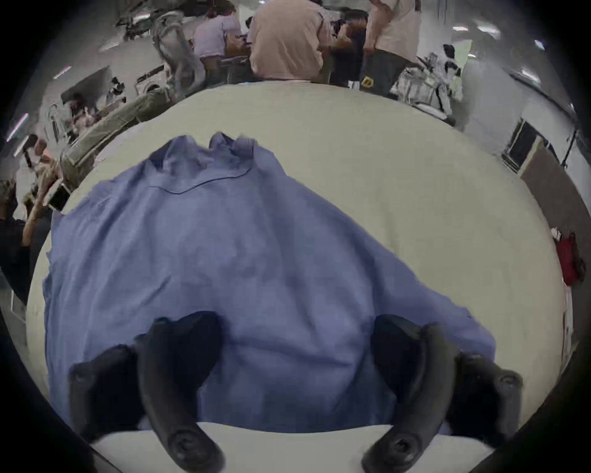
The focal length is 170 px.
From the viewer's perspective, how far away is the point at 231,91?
44.1 cm

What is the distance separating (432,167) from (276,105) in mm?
308

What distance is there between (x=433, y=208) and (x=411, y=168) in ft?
0.212

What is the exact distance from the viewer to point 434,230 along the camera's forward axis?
0.129 m

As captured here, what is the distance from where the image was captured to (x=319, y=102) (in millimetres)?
319

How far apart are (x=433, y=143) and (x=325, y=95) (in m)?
0.304

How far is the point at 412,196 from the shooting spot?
150 mm

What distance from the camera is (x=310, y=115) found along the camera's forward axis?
25.5cm

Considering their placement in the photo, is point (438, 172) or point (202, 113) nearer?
point (438, 172)

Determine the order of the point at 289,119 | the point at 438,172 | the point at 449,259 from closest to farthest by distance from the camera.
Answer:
the point at 449,259, the point at 438,172, the point at 289,119

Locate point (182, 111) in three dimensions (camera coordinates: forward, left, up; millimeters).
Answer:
(356, 335, 373)

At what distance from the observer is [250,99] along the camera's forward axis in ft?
1.109

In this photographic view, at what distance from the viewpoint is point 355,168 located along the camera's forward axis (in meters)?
0.167

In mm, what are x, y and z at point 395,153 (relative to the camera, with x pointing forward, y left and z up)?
(193, -133, 112)

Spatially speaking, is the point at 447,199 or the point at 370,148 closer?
the point at 447,199

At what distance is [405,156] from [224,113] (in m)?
0.339

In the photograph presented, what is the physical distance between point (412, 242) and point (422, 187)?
0.086 meters

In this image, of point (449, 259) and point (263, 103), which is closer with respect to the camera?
point (449, 259)

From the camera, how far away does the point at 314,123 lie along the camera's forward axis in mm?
232

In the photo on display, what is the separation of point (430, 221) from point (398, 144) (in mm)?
149

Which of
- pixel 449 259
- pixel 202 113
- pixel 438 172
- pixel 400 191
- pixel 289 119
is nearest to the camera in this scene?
pixel 449 259

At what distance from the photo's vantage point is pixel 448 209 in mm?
144

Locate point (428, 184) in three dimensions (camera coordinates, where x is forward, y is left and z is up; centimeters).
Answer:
(16.1, -15.6, 6.2)
